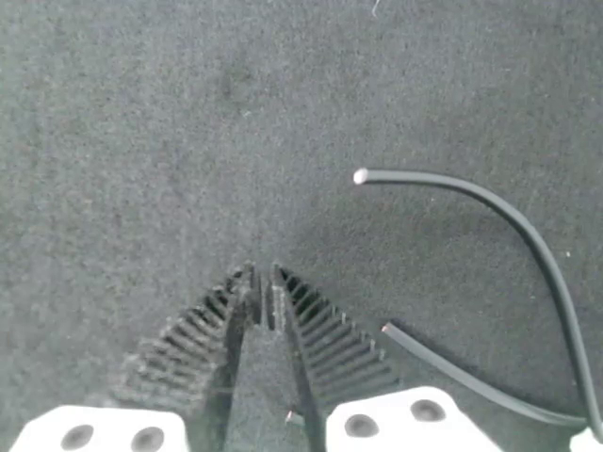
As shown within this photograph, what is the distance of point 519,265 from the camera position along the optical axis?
0.470 ft

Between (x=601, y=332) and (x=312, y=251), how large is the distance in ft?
0.34

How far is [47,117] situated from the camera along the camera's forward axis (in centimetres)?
13.9

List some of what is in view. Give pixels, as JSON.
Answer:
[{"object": "black cable", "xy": [480, 195]}]

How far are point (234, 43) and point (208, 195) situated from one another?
49 mm

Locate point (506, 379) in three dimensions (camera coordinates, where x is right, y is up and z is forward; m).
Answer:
(0.072, -0.055, 0.148)

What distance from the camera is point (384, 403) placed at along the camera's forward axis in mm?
77

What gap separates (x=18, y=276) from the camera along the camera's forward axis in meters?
0.14

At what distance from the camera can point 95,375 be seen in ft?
0.49

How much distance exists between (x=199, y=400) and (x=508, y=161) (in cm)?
11.8

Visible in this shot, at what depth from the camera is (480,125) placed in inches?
5.43

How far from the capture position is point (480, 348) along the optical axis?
147mm

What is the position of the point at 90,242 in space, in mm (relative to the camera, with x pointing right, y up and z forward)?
(-69, -8, 143)

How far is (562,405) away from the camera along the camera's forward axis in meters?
0.15

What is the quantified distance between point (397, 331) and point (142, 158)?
10.3cm
